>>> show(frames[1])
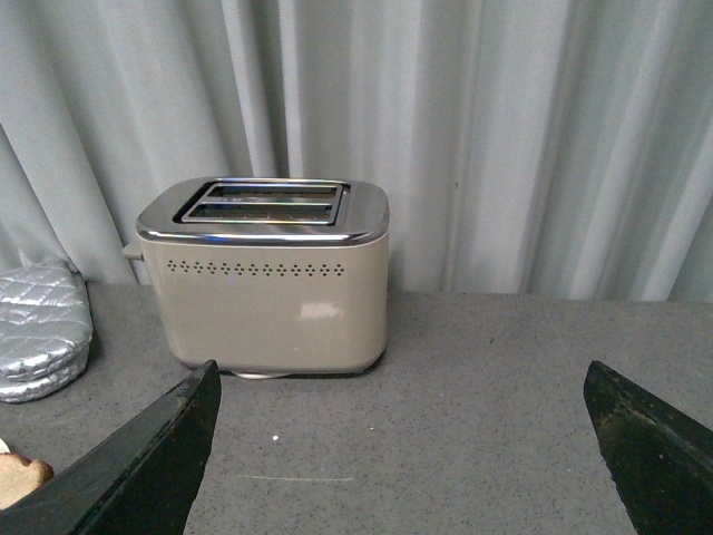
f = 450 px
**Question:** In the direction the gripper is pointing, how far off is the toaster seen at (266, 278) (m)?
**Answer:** Around 0.286 meters

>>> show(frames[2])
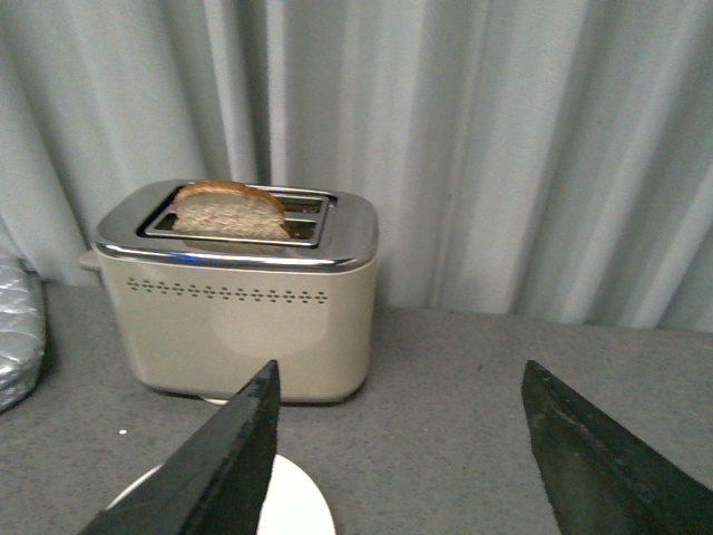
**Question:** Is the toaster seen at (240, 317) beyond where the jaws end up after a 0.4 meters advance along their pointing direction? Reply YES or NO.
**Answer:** NO

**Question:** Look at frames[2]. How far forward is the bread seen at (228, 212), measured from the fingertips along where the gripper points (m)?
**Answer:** Around 0.276 meters

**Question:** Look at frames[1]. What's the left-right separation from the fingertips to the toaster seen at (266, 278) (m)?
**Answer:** Left: 0.095 meters

